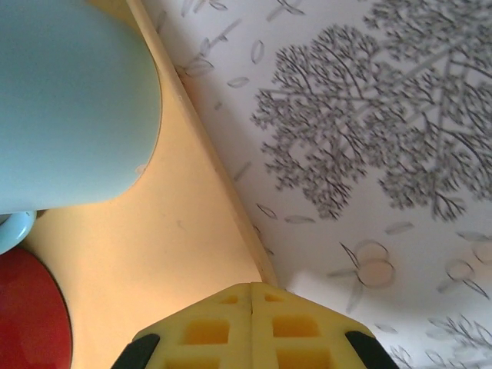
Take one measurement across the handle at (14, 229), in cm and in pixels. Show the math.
Real size ≈ 1.1 cm
Endpoints: (6, 220), (23, 238)
Size in pixels = √((23 - 6)² + (238 - 220)²) = 25 px
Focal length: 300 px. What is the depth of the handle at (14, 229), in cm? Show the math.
Distance = focal length × real size / size in pixels = 300 × 1.1 / 25 = 13.2 cm
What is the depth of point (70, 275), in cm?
15.2
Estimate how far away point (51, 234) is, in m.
0.15
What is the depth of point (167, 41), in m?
0.12
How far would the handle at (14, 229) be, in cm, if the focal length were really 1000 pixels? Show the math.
Distance = focal length × real size / size in pixels = 1000 × 1.1 / 25 = 44.0 cm
